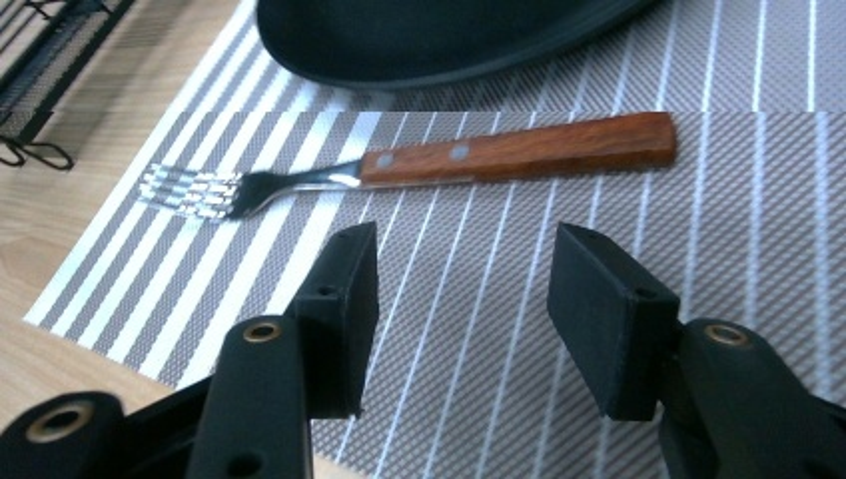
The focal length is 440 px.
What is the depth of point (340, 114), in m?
0.193
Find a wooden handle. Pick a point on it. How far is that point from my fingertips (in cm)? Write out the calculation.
Where the fingertips would meet: at (456, 264), depth ≈ 11.2 cm
Wooden handle: at (621, 142), depth ≈ 13.0 cm
Forward = object depth - fingertip depth = 13.0 - 11.2 = 1.8 cm
Right of the fingertips ≈ 5.1 cm
Down from the fingertips ≈ -3.5 cm
Distance = √(forward² + right² + down²) = √(1.8² + 5.1² + (-3.5)²) = 6.4 cm
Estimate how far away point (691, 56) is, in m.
0.143
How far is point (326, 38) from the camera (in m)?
0.210
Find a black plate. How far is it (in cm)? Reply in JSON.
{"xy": [356, 44], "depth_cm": 20.3}
